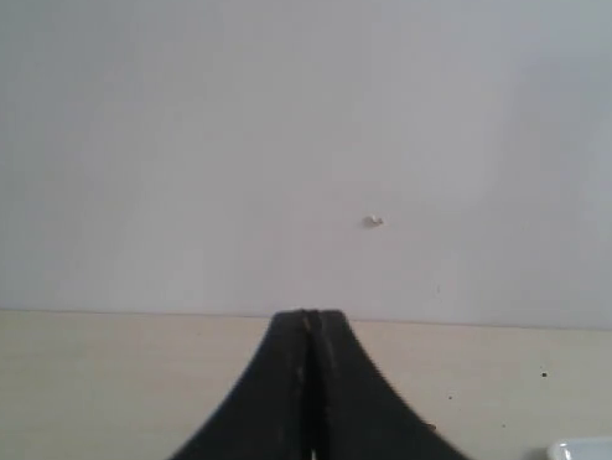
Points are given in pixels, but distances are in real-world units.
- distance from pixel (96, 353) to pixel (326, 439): 0.575 meters
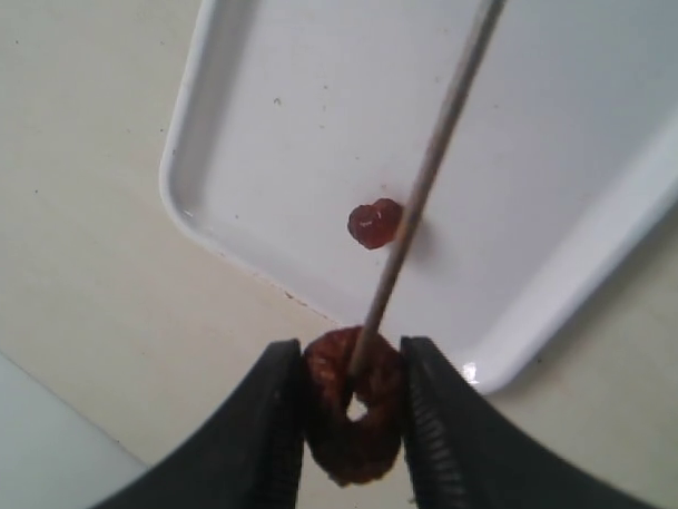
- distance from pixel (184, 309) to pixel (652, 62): 0.256 meters
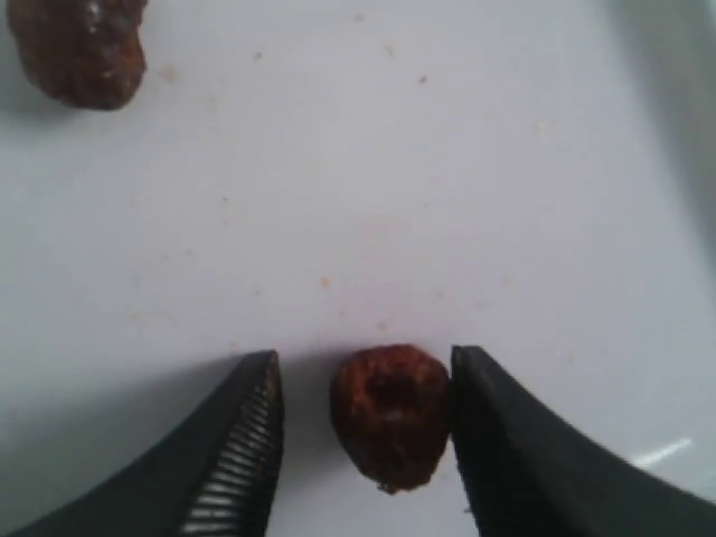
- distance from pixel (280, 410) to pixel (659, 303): 0.093 meters
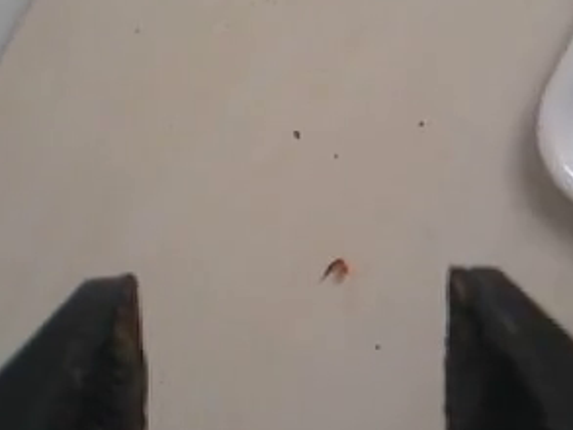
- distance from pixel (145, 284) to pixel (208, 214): 0.044 meters
